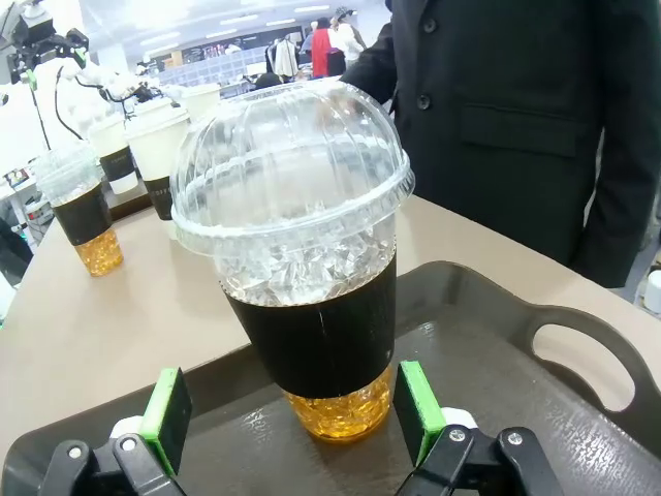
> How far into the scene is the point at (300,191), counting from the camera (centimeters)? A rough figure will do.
11 centimeters
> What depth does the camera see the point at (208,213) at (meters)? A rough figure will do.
0.12 meters
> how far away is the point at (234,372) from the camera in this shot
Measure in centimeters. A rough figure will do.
24 centimeters
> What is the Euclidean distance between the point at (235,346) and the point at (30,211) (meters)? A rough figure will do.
2.92 meters
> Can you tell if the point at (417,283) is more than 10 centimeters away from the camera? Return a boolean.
true
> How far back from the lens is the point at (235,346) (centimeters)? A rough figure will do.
29 centimeters
